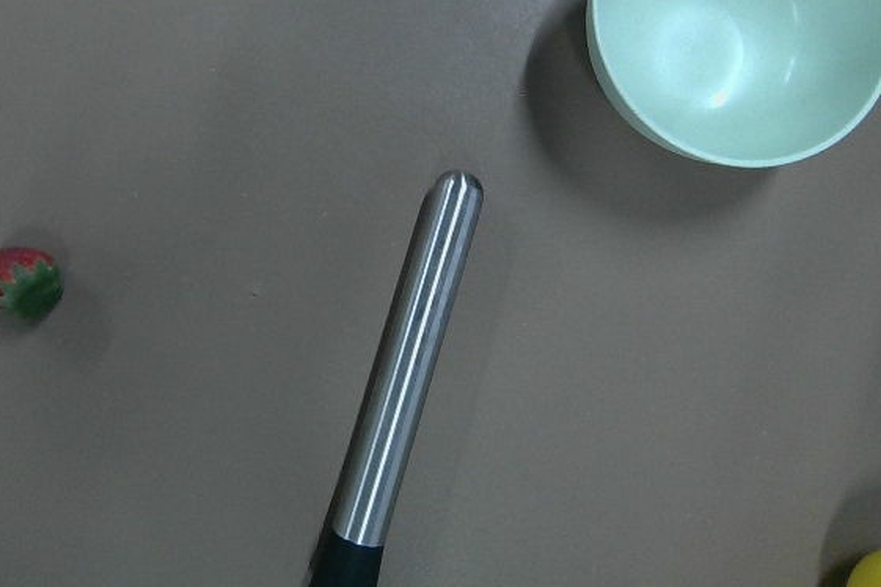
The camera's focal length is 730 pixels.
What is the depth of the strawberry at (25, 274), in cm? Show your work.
True span ≈ 2.8 cm
Opposite edges: (11, 311), (36, 250)
Apparent span = √((36 − 11)² + (311 − 250)²) = 66 px
Depth = focal length × true span / apparent span = 730 × 2.8 / 66 = 31.0 cm
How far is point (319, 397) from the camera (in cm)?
34.3
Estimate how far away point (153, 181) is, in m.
0.347
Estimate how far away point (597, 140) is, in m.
0.357
